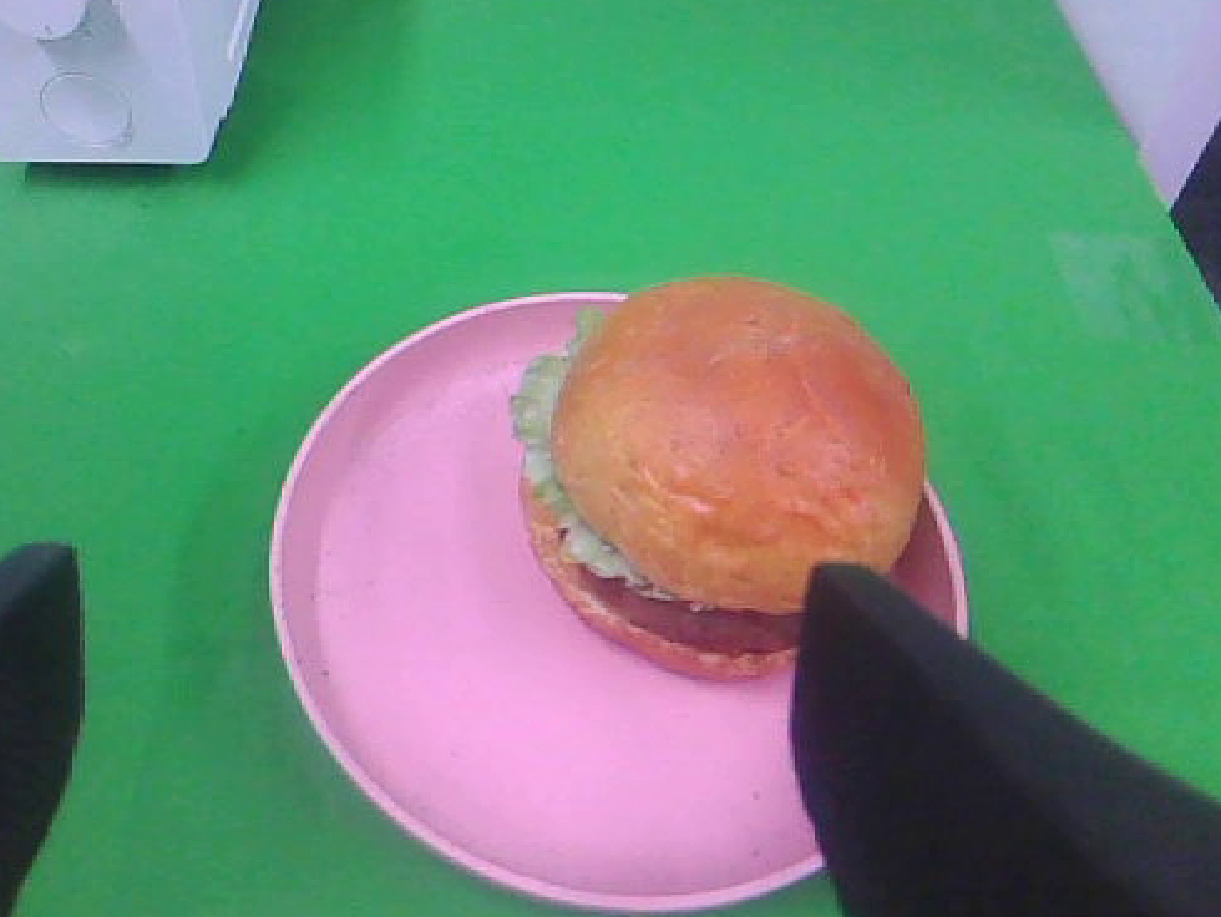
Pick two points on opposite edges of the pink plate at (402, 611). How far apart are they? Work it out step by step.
True size ≈ 18.9 cm
Edges: (390, 350), (647, 909)
Apparent size = sqrt((647 - 390)^2 + (909 - 350)^2) = 615 px
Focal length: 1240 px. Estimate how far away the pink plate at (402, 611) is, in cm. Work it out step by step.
Distance = focal length * true size / apparent size = 1240 * 18.9 / 615 = 38.1 cm
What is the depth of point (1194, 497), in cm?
41.1
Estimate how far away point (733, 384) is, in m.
0.324
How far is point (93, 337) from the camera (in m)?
0.473
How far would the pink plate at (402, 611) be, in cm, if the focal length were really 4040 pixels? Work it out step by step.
Distance = focal length * true size / apparent size = 4040 * 18.9 / 615 = 124.2 cm
